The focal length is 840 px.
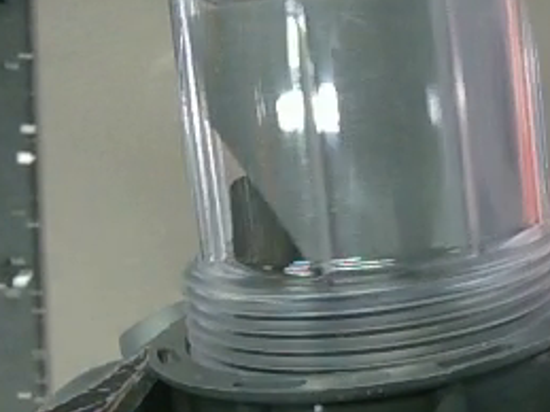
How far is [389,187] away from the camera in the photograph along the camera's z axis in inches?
4.20

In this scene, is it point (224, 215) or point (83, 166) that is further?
point (83, 166)

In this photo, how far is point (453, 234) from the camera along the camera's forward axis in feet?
0.35

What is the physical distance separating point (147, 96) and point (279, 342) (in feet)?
1.32

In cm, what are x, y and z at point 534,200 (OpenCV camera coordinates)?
(3.7, -0.1, 11.6)

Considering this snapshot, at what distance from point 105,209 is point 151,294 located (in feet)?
0.18

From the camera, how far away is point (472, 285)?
0.11 metres

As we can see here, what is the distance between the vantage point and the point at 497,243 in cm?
11.0

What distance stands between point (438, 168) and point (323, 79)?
0.02 meters

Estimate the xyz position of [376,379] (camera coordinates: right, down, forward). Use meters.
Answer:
(0.013, 0.021, 0.102)

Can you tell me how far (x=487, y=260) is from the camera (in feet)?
0.35

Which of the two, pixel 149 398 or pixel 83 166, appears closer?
pixel 149 398

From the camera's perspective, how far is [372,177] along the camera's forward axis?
107 mm

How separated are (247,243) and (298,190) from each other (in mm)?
11

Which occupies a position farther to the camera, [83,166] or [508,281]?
[83,166]

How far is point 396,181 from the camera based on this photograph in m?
0.11

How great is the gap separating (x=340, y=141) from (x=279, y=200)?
0.038ft

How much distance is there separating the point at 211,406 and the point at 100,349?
1.168 feet

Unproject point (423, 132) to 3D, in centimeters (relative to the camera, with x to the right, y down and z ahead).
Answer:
(1.9, -0.9, 10.6)

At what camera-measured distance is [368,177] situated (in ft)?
0.35

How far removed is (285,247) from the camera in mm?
111
